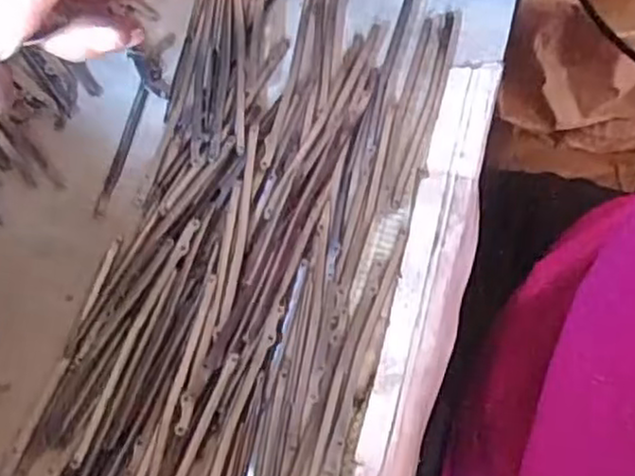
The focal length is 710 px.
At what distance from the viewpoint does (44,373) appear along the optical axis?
0.838ft

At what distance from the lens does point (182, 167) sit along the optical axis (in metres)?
0.28

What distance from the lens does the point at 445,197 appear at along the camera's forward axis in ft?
0.94

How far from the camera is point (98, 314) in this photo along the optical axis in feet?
0.85

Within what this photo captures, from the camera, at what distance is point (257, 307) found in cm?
25.9

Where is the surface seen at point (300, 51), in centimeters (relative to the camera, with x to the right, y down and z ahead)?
(-0.8, -8.2, 31.4)

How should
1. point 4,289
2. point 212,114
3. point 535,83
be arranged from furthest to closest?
1. point 535,83
2. point 212,114
3. point 4,289

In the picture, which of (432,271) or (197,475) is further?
(432,271)

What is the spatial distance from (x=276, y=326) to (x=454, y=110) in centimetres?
12.3

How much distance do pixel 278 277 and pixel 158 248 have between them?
0.05 m

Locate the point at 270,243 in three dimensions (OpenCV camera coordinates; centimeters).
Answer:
(-1.8, 0.2, 27.0)

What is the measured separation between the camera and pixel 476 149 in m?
0.30

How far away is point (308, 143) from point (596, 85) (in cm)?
37.1

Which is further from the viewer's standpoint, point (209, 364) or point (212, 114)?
point (212, 114)

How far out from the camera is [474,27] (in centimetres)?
32.2

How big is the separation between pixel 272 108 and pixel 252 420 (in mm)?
130

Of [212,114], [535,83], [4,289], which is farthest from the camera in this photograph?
[535,83]

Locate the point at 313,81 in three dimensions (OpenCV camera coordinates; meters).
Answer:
(-0.002, -0.067, 0.307)

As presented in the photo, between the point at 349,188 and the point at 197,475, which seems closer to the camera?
the point at 197,475

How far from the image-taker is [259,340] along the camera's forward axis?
25.6 centimetres

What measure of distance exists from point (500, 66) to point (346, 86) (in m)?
0.07

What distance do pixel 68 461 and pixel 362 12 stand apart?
0.22 meters

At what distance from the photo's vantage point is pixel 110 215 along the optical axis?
28.0 cm
